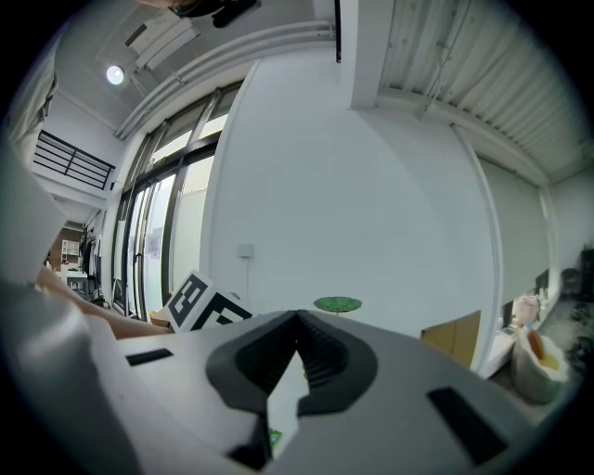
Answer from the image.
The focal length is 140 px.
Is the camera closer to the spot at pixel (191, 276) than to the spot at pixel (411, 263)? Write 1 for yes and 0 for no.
1
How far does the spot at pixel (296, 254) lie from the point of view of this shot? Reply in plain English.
Roughly 781 mm.
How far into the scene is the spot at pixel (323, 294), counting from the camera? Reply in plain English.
Estimated at 728 mm.
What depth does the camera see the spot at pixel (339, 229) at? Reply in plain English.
Estimated at 765 mm.
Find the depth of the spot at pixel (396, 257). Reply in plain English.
Roughly 695 mm from the viewpoint.
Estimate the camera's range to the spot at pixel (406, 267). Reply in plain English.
Approximately 677 mm.
